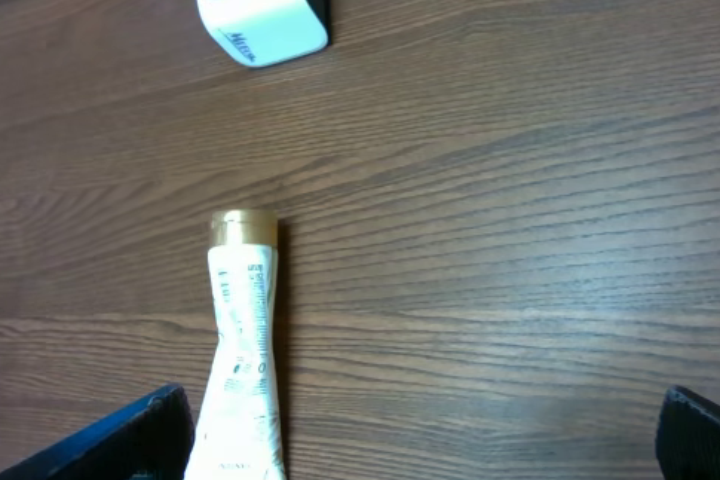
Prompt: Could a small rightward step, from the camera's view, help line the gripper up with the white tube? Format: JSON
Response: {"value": "no"}

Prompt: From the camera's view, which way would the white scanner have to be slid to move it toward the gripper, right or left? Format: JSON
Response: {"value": "right"}

